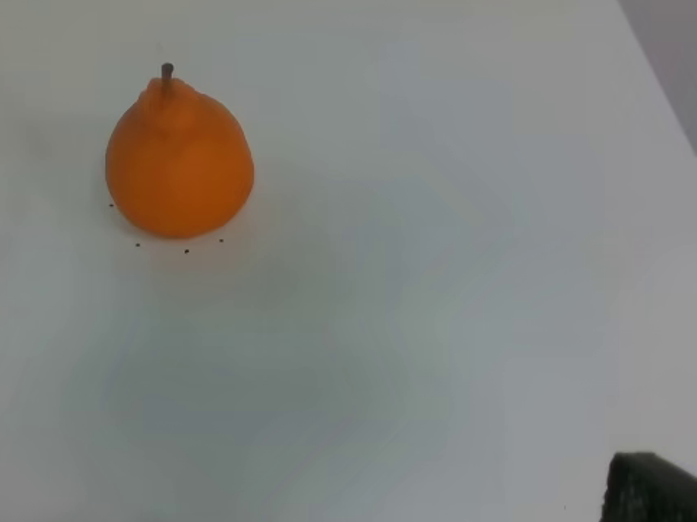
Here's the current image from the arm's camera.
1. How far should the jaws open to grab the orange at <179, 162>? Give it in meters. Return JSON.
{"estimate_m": 0.082}
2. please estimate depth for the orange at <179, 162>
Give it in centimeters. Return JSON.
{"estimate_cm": 46.1}
